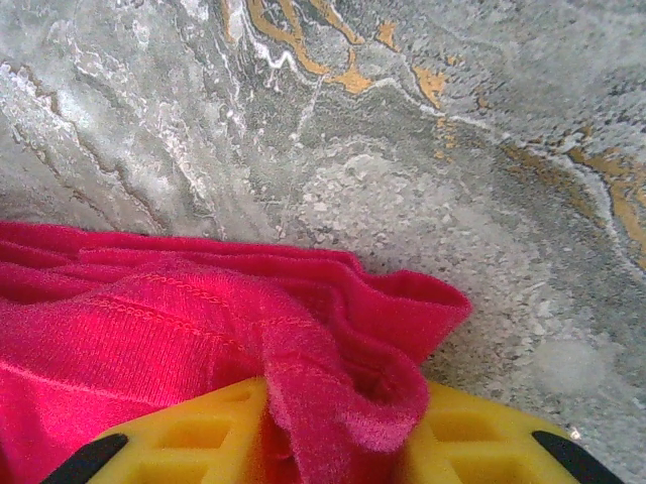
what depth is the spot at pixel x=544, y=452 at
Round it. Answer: Its depth is about 6 cm.
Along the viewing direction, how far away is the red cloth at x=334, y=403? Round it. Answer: 7 cm or so.
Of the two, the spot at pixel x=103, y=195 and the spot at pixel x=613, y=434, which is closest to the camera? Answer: The spot at pixel x=613, y=434 is in front.
